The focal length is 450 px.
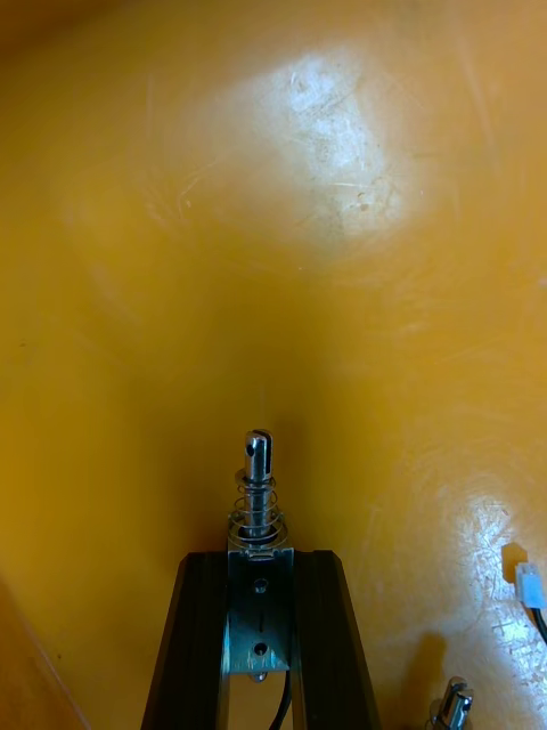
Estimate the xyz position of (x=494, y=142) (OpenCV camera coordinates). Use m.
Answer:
(0.044, -0.041, 0.085)

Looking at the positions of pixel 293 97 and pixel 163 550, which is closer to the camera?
pixel 293 97

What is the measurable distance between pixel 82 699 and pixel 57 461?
0.216ft

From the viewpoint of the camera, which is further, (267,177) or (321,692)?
(267,177)

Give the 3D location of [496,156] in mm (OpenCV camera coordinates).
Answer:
(45, -38, 85)

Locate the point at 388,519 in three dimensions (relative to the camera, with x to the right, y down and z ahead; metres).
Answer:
(0.029, 0.038, 0.102)

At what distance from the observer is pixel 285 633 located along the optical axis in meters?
0.093

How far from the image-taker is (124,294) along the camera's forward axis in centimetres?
9.2

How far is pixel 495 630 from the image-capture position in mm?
107

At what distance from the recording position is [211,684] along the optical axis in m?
0.068

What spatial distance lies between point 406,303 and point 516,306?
23 millimetres

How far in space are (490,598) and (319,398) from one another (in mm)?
65

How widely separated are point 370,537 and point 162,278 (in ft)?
0.243

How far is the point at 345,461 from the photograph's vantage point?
99 mm

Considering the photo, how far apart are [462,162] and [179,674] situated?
10.3 cm

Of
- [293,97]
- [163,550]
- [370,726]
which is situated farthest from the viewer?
[163,550]

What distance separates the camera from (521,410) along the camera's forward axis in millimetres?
96

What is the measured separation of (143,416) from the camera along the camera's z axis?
98 millimetres

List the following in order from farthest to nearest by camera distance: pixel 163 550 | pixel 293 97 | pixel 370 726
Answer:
pixel 163 550 > pixel 293 97 > pixel 370 726

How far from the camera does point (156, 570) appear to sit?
0.105m

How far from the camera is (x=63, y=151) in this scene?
87mm
